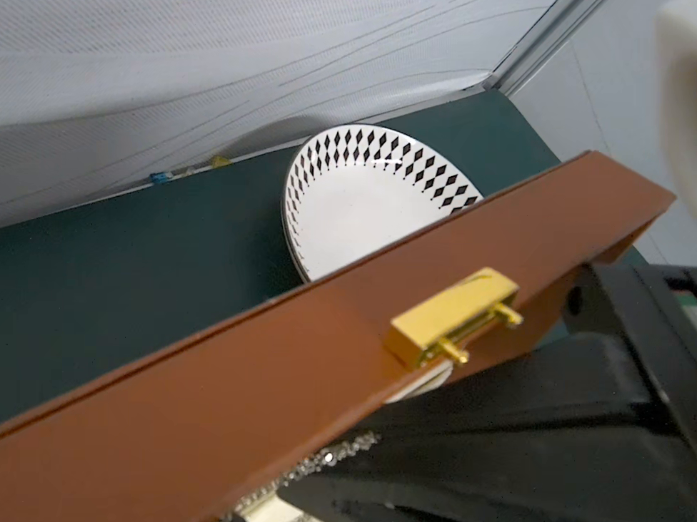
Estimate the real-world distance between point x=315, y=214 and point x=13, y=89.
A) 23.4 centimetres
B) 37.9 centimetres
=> A) 23.4 centimetres
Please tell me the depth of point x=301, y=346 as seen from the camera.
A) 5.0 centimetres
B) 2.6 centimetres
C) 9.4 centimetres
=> C) 9.4 centimetres
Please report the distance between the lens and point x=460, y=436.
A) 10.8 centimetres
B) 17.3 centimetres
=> A) 10.8 centimetres
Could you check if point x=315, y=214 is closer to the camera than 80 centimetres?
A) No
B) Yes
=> B) Yes
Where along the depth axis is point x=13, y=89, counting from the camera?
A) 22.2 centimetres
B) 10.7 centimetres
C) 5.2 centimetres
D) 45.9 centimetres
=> A) 22.2 centimetres
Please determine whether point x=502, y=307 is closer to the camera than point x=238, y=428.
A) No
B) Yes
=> A) No
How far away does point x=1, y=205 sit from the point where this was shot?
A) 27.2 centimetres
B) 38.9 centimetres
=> A) 27.2 centimetres
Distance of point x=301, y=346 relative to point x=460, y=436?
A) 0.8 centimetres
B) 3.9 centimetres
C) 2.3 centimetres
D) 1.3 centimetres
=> B) 3.9 centimetres
